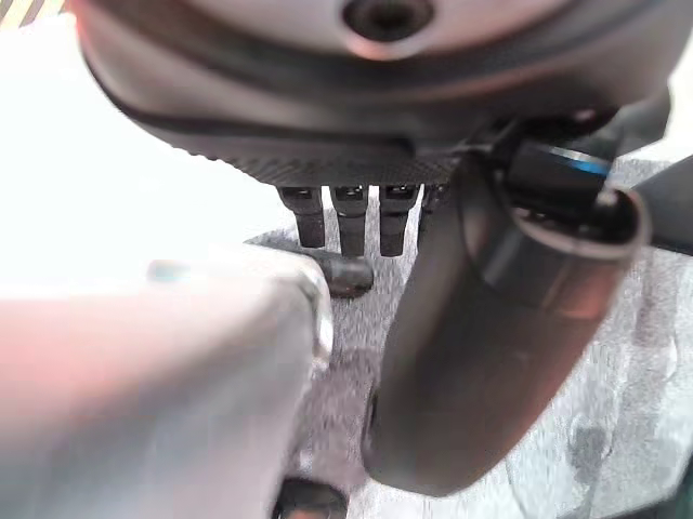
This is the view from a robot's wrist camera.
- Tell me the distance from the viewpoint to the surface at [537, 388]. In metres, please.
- 0.067 metres
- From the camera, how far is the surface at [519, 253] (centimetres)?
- 5.3 centimetres
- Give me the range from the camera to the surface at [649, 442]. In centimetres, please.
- 55.6 centimetres
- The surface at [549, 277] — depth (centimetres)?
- 5.3 centimetres
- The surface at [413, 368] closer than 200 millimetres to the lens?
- Yes
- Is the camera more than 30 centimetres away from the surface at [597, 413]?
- Yes
